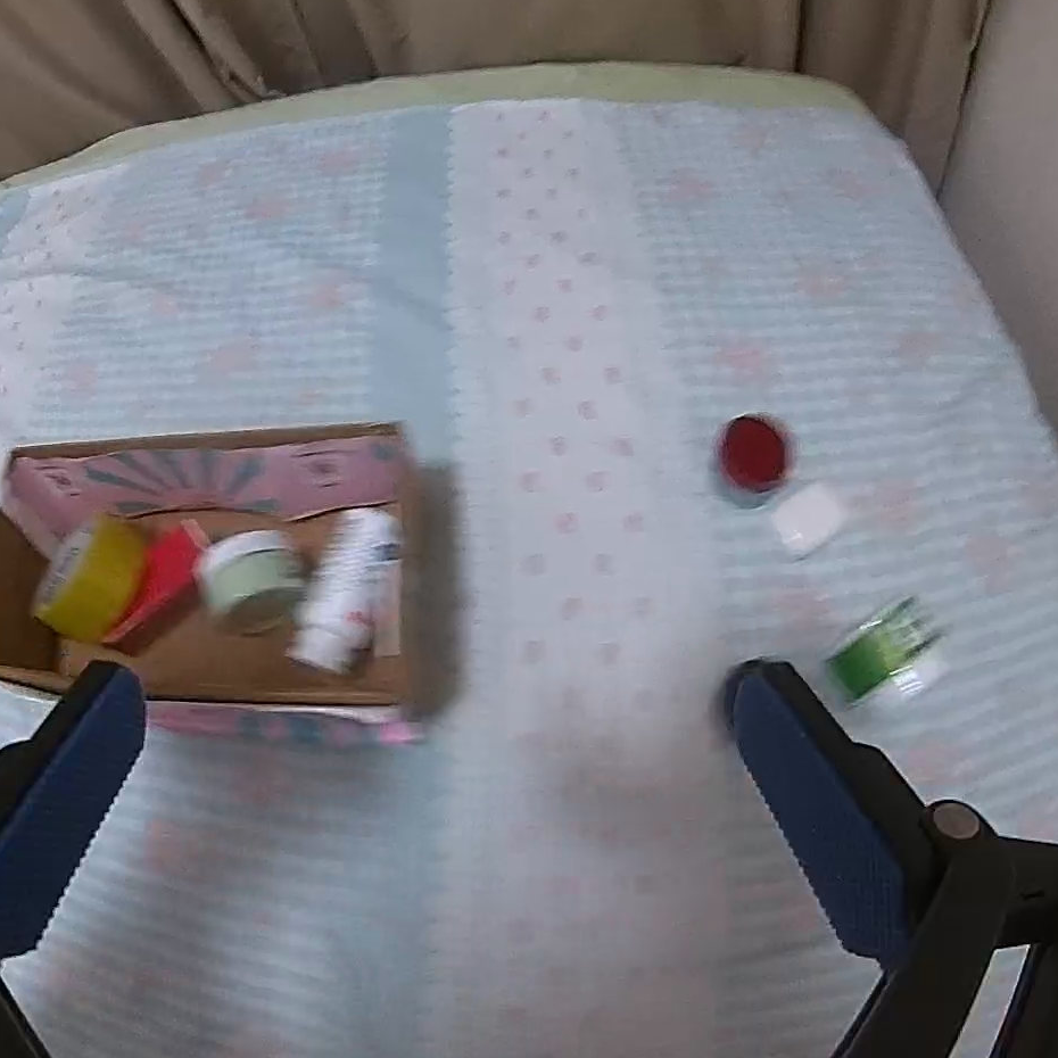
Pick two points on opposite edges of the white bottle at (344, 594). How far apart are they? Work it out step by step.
Physical span ≈ 10.6 cm
Opposite edges: (320, 669), (372, 508)
Span in the image = √((372 - 320)² + (669 - 508)²) = 169 px
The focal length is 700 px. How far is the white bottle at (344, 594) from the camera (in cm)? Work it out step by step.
Depth = focal length · physical span / span in the image = 700 · 10.6 / 169 = 43.9 cm
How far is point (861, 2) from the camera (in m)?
0.602
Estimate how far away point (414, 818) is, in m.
0.385
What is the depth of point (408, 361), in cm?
54.3
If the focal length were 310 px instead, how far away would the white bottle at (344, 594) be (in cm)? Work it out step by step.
Depth = focal length · physical span / span in the image = 310 · 10.6 / 169 = 19.4 cm
